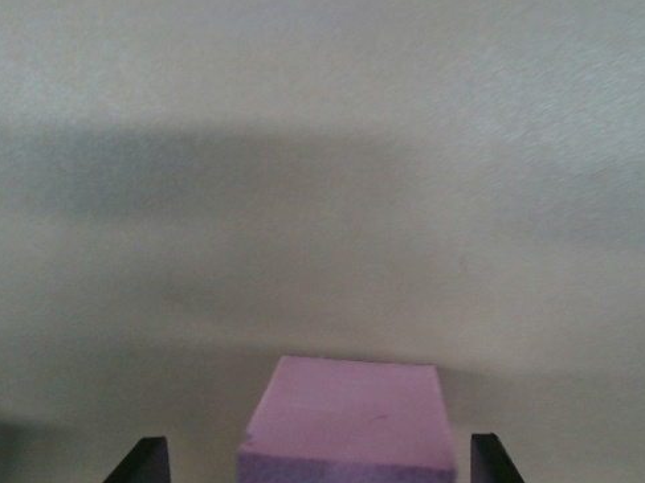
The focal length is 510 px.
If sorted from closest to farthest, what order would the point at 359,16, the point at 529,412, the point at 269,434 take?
the point at 269,434, the point at 359,16, the point at 529,412

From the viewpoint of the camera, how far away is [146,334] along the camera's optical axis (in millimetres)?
203

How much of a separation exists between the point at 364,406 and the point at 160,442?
0.062 meters

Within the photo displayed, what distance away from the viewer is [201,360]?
0.664 feet

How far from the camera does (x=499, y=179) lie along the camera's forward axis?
0.584 ft

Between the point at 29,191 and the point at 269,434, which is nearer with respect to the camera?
the point at 269,434

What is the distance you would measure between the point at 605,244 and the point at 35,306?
0.712 ft

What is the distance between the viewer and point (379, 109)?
0.178 meters

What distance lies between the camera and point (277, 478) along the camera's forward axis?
13.8 cm

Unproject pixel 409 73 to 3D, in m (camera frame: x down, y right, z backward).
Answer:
(-0.057, 0.030, -0.175)

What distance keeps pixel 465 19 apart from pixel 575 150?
5.9cm

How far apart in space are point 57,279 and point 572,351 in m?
0.199

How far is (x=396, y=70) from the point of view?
0.574 feet

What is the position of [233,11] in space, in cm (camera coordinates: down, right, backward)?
(-7.8, -3.0, -17.7)

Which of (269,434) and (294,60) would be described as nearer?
(269,434)

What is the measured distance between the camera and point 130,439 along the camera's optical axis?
8.36 inches

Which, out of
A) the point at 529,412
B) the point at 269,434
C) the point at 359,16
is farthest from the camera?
the point at 529,412

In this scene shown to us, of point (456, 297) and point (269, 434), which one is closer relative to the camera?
point (269, 434)

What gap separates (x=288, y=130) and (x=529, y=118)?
8.4 cm

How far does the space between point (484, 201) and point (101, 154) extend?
0.456ft

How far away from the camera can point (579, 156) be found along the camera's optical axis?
17.4 cm

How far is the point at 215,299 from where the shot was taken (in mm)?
197

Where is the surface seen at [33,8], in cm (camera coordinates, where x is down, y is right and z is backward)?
(-8.0, -9.9, -18.3)
